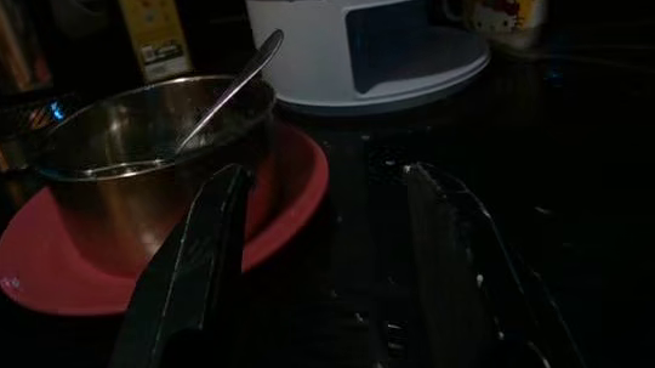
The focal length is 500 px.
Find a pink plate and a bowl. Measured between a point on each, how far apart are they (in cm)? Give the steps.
Pink plate: at (41, 272), depth ~ 28.3 cm
Bowl: at (112, 171), depth ~ 24.2 cm
Offset in the image plane ~ 8.4 cm
Depth offset = 28.3 - 24.2 = 4.1 cm
Distance = sqrt(offset in the image plane**2 + depth offset**2) = sqrt(8.4**2 + 4.1**2) = 9.3 cm
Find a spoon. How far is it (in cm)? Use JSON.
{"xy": [262, 56], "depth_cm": 35.2}
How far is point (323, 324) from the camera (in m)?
0.227
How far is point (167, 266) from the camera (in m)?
0.075
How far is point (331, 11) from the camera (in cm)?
40.5
